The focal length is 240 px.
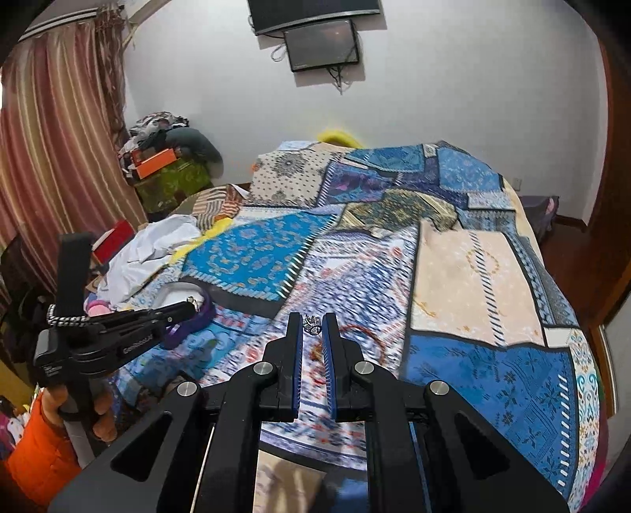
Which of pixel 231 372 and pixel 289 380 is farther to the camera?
pixel 231 372

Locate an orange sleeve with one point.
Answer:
[40,446]

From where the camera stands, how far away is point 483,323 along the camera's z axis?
0.20 meters

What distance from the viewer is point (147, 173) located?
1.25 metres

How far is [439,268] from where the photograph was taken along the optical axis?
27.0cm

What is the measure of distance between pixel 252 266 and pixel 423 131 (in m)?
1.34

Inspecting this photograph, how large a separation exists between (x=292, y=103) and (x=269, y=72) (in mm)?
262

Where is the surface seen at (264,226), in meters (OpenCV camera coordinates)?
(-0.084, -0.068, 0.470)

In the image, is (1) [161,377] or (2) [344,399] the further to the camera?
(1) [161,377]

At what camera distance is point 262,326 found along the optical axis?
0.28 metres

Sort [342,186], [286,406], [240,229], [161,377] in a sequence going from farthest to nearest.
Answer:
[342,186]
[240,229]
[161,377]
[286,406]

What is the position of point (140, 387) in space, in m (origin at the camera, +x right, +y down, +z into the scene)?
(-0.205, 0.155, 0.216)

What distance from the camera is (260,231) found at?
0.45 metres

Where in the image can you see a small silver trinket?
(312, 324)

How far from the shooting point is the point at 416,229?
1.020ft

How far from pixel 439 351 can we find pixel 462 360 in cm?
2.3

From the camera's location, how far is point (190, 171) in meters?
1.52

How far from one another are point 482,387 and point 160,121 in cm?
197.1

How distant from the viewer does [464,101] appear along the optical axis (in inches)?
37.05
